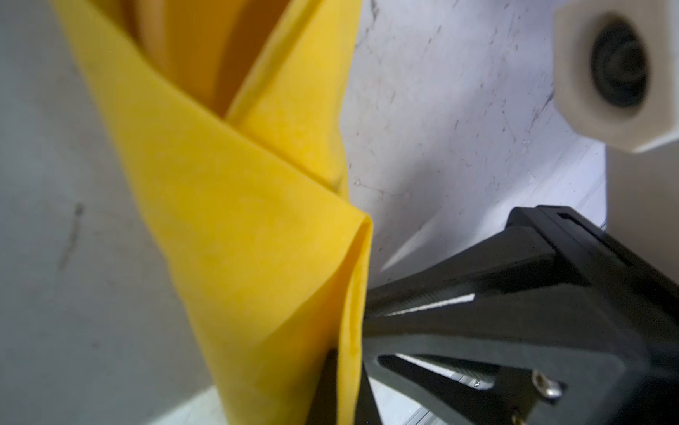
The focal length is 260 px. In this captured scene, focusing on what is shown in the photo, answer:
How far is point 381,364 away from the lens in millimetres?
93

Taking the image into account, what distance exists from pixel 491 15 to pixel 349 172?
74mm

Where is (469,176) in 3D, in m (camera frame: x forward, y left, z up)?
(0.126, -0.063, 0.016)

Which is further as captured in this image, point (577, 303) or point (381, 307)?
point (381, 307)

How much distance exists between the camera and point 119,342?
0.208 ft

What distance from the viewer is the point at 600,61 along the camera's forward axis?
58 millimetres

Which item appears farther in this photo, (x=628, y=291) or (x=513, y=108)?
(x=513, y=108)

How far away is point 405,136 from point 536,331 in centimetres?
6.7

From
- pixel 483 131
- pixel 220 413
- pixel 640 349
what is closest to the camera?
pixel 640 349

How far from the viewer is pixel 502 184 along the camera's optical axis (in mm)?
151

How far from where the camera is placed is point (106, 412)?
0.225 feet

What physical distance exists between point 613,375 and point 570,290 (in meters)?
0.022

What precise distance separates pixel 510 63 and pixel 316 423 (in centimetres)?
14.0

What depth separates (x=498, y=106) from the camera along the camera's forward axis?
0.384 ft

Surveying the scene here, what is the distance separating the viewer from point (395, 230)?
10.8 cm

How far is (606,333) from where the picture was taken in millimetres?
64

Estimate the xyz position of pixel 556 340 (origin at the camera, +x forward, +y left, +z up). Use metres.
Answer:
(0.067, -0.057, -0.031)

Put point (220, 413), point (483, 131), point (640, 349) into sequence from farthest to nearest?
point (483, 131)
point (220, 413)
point (640, 349)

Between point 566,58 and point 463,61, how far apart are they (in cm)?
3.7

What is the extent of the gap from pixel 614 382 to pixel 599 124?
57 mm

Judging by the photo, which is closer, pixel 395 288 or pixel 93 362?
pixel 93 362

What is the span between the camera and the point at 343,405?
6.6 centimetres

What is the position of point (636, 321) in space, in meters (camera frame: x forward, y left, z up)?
(0.067, -0.080, -0.027)
